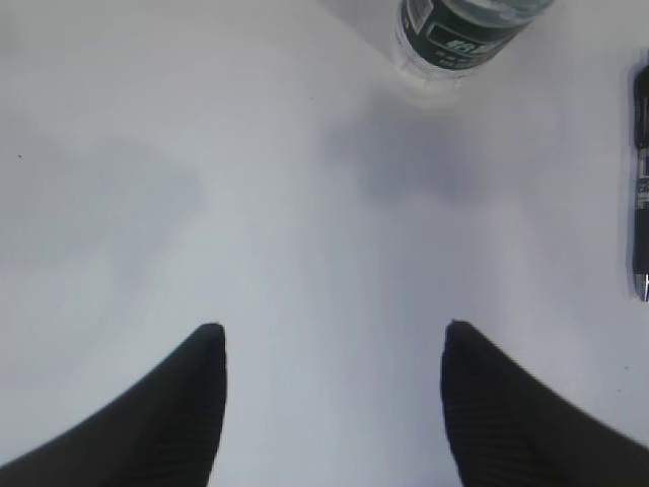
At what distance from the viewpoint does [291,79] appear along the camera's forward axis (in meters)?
0.274

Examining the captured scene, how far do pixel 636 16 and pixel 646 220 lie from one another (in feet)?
0.380

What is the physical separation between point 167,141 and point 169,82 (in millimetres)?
32

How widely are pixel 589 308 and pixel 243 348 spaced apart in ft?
0.635

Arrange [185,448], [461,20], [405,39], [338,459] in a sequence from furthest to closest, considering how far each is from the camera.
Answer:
[338,459], [405,39], [461,20], [185,448]

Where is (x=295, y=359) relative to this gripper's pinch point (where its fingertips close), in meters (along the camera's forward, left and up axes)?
(0.151, 0.018, -0.040)

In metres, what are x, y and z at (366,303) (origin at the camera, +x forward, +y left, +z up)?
(0.274, -0.023, -0.042)

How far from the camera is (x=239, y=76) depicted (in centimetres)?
27.2

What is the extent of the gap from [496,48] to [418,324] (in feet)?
0.477

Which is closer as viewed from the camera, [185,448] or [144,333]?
[185,448]

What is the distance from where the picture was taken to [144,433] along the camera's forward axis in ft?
0.244

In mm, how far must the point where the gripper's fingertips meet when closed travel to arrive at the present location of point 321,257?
154

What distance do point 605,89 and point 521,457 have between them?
0.268 m

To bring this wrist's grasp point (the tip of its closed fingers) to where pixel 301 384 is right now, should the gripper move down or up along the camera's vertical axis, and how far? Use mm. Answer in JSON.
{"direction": "down", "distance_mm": 54}

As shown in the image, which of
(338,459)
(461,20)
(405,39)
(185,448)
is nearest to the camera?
(185,448)

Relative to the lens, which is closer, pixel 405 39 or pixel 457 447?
pixel 457 447

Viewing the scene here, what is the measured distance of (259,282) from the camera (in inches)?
10.68

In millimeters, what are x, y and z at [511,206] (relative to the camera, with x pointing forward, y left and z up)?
(280, -105, 11)

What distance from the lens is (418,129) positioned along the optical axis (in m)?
0.277

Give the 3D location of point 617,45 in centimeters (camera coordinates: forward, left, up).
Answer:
(28.4, -16.5, 10.3)

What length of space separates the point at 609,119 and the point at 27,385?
348 millimetres

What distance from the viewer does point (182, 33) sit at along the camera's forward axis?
0.271m

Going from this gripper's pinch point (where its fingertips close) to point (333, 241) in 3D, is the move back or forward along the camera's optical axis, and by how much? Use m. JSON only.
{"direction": "forward", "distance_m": 0.153}

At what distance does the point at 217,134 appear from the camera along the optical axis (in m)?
0.271

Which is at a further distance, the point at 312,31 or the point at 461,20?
the point at 312,31

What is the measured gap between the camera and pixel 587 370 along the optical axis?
0.281 meters

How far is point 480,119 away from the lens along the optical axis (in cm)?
27.9
